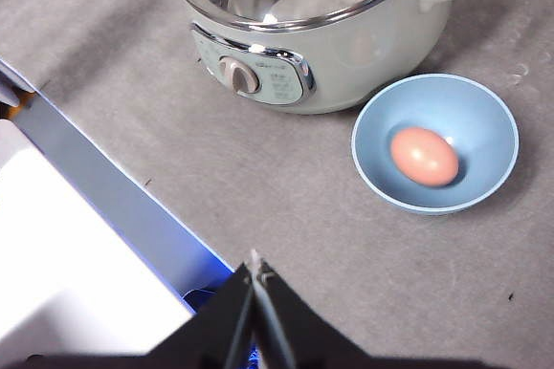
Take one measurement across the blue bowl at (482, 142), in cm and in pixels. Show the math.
Actual size ≈ 12.0 cm
Edges: (363, 179), (507, 107)
Apparent size = √((507 − 363)² + (179 − 107)²) = 161 px
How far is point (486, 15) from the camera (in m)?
0.430
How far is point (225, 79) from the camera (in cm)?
37.5
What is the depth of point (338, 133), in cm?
42.5
